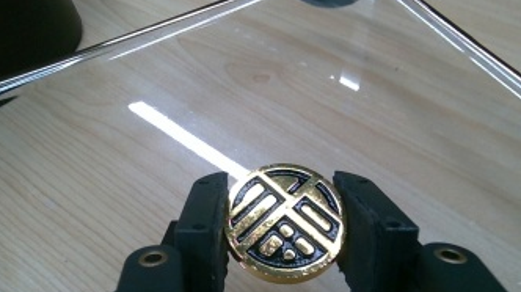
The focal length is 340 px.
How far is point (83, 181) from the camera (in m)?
0.164
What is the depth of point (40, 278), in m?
0.142
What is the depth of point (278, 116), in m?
0.181
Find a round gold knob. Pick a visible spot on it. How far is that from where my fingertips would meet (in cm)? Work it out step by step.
Where the fingertips would meet: at (277, 194), depth ≈ 11.2 cm
Round gold knob: at (284, 217), depth ≈ 9.0 cm
Forward = object depth - fingertip depth = 9.0 - 11.2 = -2.2 cm
Right of the fingertips ≈ 0.0 cm
Down from the fingertips ≈ 0.5 cm
Total distance = √(forward² + right² + down²) = √((-2.2)² + 0.0² + 0.5²) = 2.3 cm
